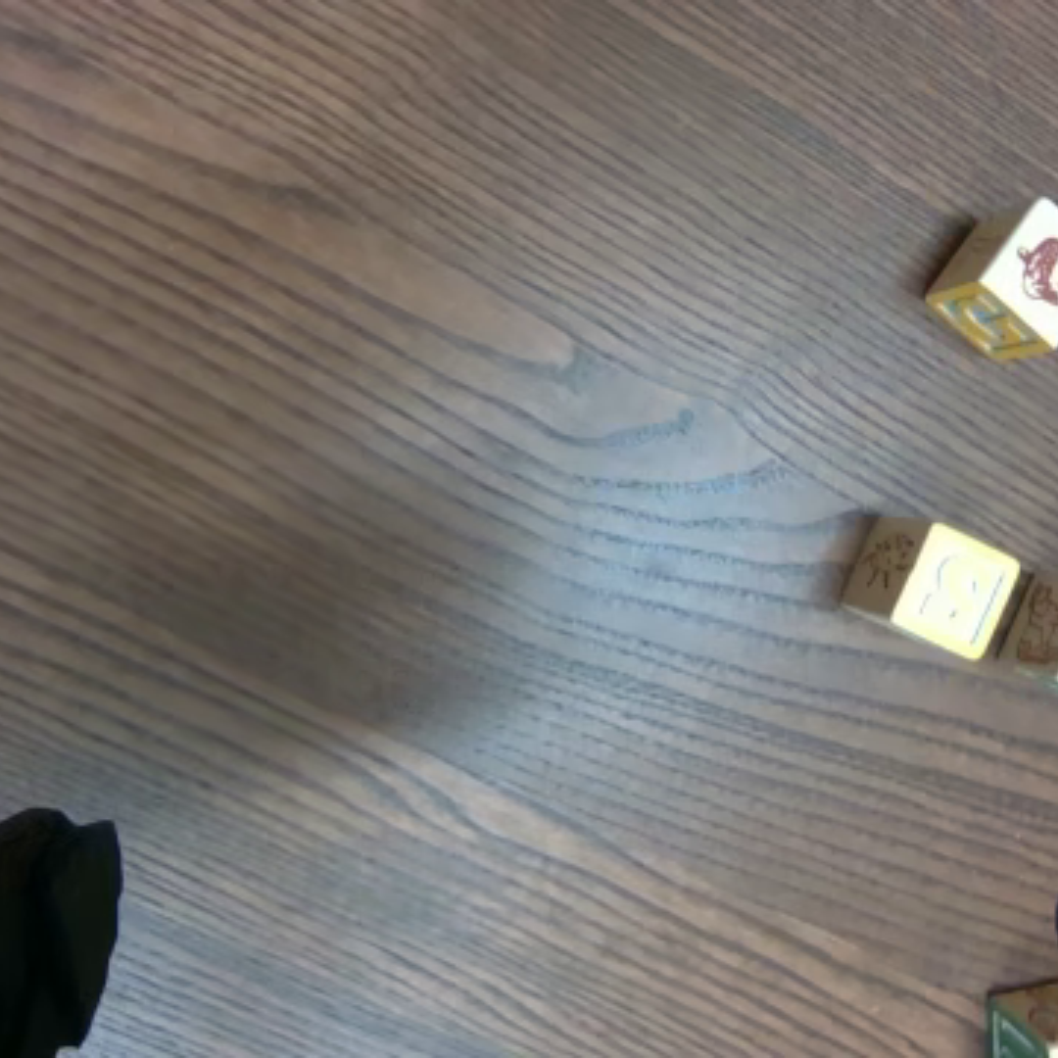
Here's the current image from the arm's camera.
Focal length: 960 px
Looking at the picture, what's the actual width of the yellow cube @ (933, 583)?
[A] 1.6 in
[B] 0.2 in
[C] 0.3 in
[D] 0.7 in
A
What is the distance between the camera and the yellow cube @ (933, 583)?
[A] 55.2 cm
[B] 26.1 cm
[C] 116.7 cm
B
